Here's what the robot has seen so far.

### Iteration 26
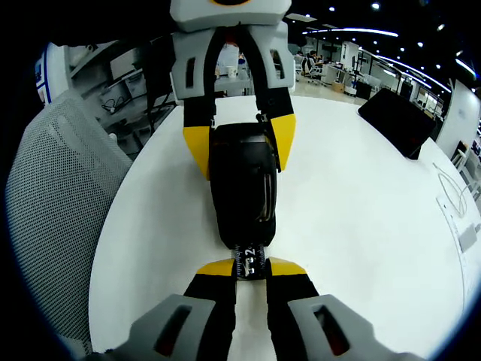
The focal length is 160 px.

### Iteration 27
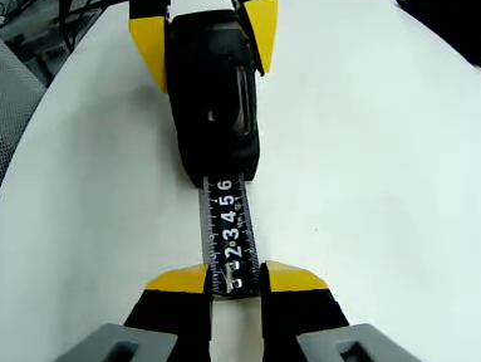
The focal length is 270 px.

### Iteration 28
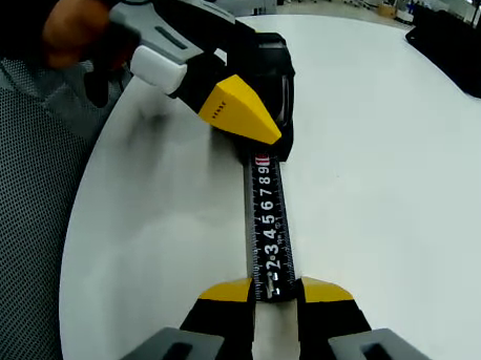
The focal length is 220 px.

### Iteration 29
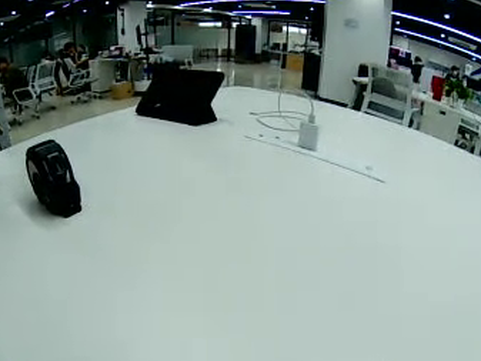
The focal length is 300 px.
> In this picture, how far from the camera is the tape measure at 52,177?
12.4 inches.
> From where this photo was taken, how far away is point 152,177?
17.3 inches.
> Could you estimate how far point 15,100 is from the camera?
136.9 inches.
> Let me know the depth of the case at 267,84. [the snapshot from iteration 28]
5.0 inches.
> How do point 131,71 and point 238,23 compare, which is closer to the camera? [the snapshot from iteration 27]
Point 238,23.
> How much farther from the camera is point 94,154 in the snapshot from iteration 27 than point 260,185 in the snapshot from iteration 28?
1.2 inches.
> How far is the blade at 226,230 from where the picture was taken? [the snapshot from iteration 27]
5.3 inches.
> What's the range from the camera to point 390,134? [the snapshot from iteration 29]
32.5 inches.
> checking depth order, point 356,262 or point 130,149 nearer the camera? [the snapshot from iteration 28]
Point 356,262.
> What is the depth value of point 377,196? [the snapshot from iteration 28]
5.8 inches.
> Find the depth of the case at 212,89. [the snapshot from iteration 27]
4.6 inches.
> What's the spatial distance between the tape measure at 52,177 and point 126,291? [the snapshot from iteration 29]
7.2 inches.
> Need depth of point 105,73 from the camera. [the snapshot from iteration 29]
192.2 inches.
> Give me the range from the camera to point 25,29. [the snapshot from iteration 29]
188.8 inches.
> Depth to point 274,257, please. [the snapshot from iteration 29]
11.7 inches.
